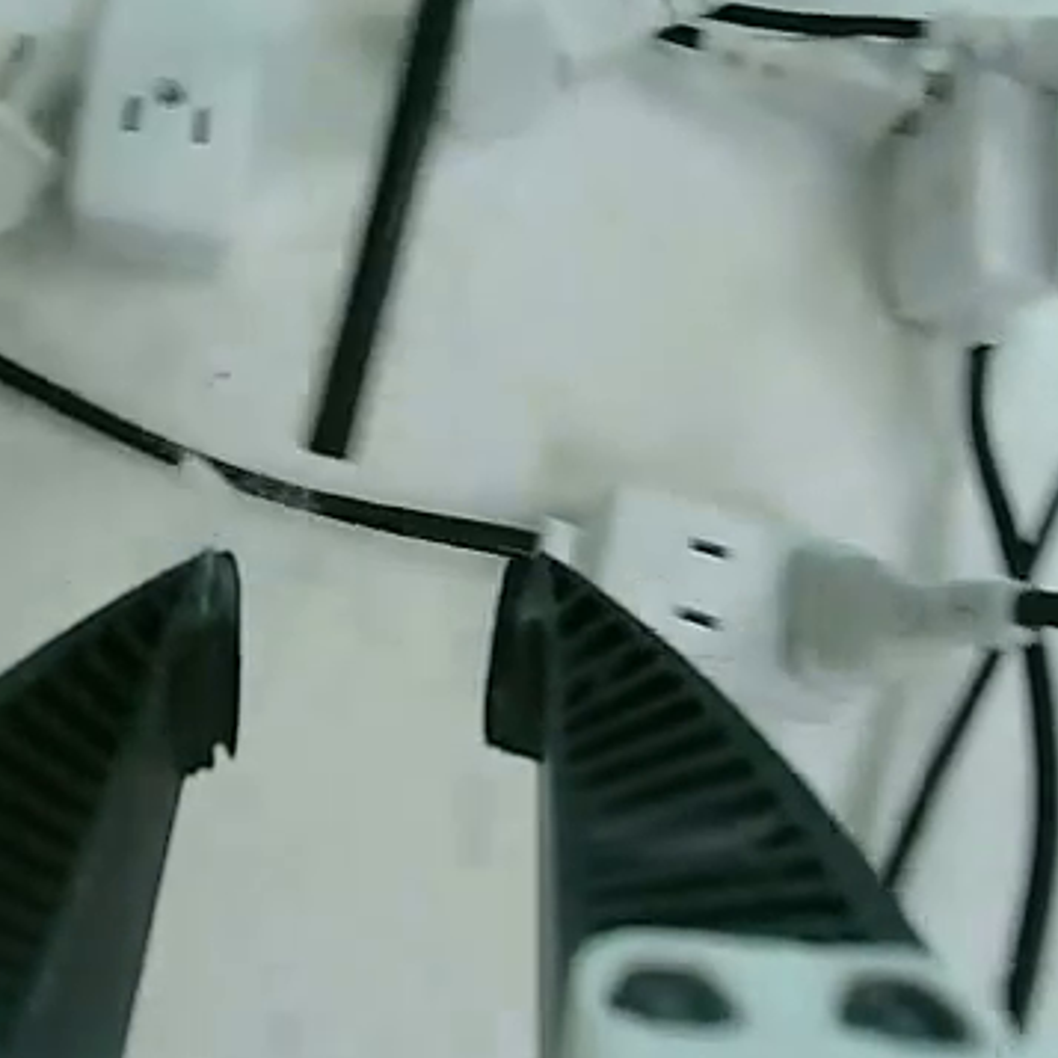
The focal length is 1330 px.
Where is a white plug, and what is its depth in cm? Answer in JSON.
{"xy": [976, 158], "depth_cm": 23.9}
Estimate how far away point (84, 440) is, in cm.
22.9
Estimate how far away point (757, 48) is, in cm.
26.3
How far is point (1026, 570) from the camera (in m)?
0.241
